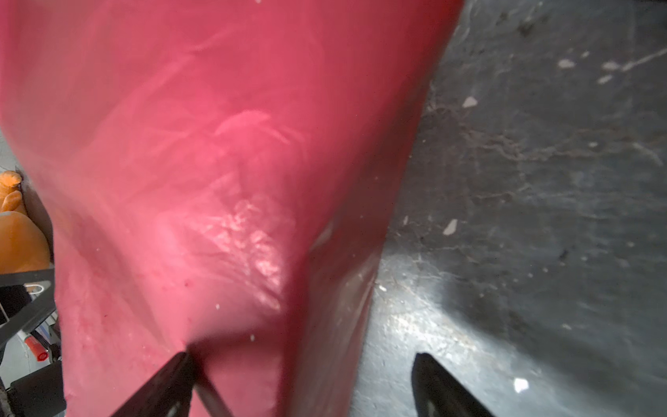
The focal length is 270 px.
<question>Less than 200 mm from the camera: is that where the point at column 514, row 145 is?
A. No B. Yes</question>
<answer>B.</answer>
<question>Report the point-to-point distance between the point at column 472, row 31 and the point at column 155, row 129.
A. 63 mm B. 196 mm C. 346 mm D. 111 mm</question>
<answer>D.</answer>
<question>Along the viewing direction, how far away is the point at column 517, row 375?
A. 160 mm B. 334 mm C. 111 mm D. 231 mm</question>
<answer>C.</answer>
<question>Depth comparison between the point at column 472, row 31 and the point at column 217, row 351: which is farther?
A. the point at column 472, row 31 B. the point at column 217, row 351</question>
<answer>A.</answer>
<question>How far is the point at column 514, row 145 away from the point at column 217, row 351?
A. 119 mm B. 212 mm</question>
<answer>A.</answer>
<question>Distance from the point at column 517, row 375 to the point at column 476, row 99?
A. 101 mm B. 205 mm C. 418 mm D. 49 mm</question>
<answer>A.</answer>
